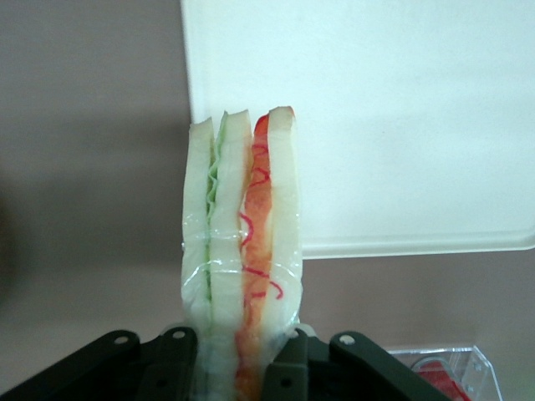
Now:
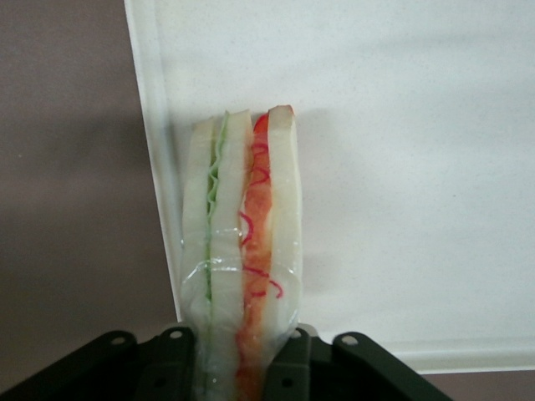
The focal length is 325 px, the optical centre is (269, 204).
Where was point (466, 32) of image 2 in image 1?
[388, 29]
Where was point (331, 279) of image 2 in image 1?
[305, 189]
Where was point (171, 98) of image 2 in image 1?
[206, 62]
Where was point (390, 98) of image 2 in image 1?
[343, 67]
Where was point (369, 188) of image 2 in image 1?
[330, 126]
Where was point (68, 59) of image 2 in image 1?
[140, 34]
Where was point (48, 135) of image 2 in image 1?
[122, 84]
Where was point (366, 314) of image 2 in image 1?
[328, 216]
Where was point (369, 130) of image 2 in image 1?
[330, 88]
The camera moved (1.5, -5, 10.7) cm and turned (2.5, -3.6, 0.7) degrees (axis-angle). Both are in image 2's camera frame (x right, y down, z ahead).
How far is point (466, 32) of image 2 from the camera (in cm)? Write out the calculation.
Same point in image 1: (388, 29)
Lens distortion: small
With the camera's turn undone = (388, 29) rotated by (-2.5, 3.6, -0.7) degrees = (407, 41)
Disparity in x = 407 - 466 = -59 px
Pixels from centre = 407 - 269 = 138 px
Depth = (focal length * move right - pixels from centre * move ahead) / disparity = (325 * 1.5 - 138 * 10.7) / (-59) = (487.5 - 1476.6) / (-59) = -989.1 / (-59) = 16.8 cm
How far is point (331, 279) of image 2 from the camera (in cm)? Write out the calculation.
Same point in image 1: (305, 189)
Lens distortion: small
With the camera's turn undone = (305, 189) rotated by (-2.5, 3.6, -0.7) degrees = (326, 203)
Disparity in y = 203 - 279 = -76 px
Pixels from centre = 203 - 204 = -1 px
Depth = (focal length * move down - pixels from centre * move ahead) / disparity = (325 * (-5) - (-1) * 10.7) / (-76) = (-1625 - (-10.7)) / (-76) = -1614.3 / (-76) = 21.2 cm
